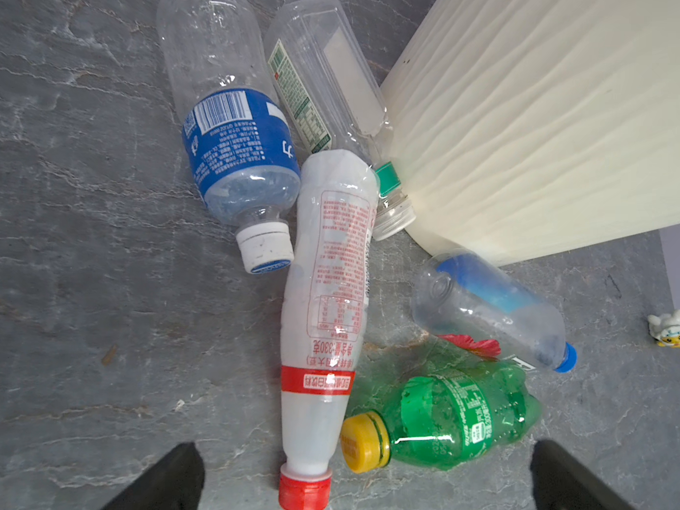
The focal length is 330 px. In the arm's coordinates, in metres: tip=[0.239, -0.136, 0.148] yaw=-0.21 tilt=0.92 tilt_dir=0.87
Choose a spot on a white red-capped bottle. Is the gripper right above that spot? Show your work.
White red-capped bottle: at (325, 301)
Spot straight below the gripper: (239, 425)
Offset right in the image ≈ 0.030 m
Offset up in the image ≈ 0.066 m
Image right, in the arm's axes = (cos(yaw), sin(yaw)) = (cos(-0.21), sin(-0.21)) = (0.978, -0.208)
Image up, in the arm's axes = (-sin(yaw), cos(yaw)) = (0.208, 0.978)
Move = offset right * image right + offset up * image up = 0.030 * (0.978, -0.208) + 0.066 * (0.208, 0.978) = (0.043, 0.058) m
Goal = tip + move = (0.239, -0.136) + (0.043, 0.058) = (0.282, -0.078) m
Length of the move = sqrt(0.043^2 + 0.058^2) = 0.072 m
Lined up (within 0.02 m)? 0.072 >= 0.02, so no
